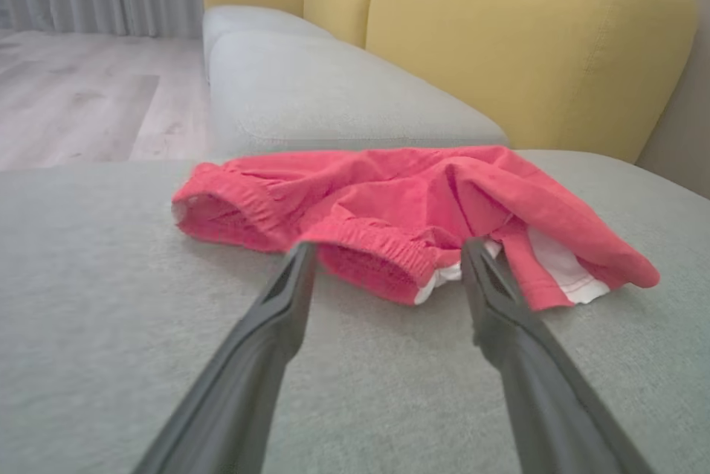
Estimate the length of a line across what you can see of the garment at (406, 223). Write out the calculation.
Real span: about 28.3 cm
Opposite edges: (174, 215), (611, 231)
Apparent span = sqrt((611 - 174)^2 + (231 - 215)^2) = 437 px
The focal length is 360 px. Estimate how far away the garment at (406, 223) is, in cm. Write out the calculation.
Depth = focal length * real span / apparent span = 360 * 28.3 / 437 = 23.3 cm
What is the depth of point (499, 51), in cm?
82.3
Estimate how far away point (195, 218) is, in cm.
23.3
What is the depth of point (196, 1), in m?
2.963
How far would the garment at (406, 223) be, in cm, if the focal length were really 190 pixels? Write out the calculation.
Depth = focal length * real span / apparent span = 190 * 28.3 / 437 = 12.3 cm
